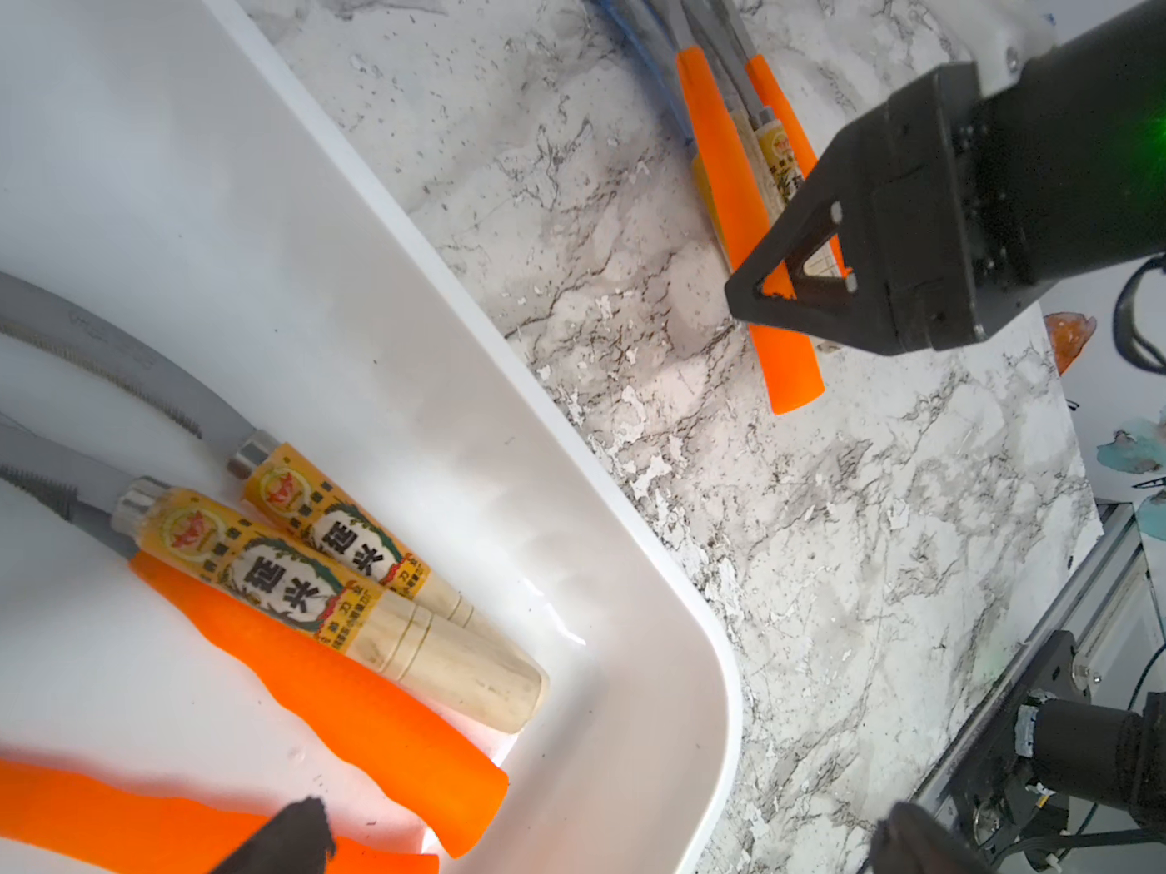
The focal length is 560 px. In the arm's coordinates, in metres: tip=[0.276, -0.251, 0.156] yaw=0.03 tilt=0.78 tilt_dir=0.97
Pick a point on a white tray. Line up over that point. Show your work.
White tray: pixel (390, 286)
Spot straight below the gripper: (414, 700)
Gap right in the image ≈ -0.022 m
Gap up in the image ≈ 0.123 m
Image right, in the arm's axes = (cos(yaw), sin(yaw)) = (cos(0.03), sin(0.03)) = (1.000, 0.030)
Image up, in the arm's axes = (-sin(yaw), cos(yaw)) = (-0.030, 1.000)
Move = gap right × image right + gap up × image up = -0.022 × (1.000, 0.030) + 0.123 × (-0.030, 1.000) = (-0.026, 0.122) m
Target = tip + move = (0.276, -0.251) + (-0.026, 0.122) = (0.250, -0.129) m
Length of the move = √((-0.026)² + 0.122²) = 0.125 m
Lined up to begin with (within 0.02 m)? 0.125 ≥ 0.02, so no
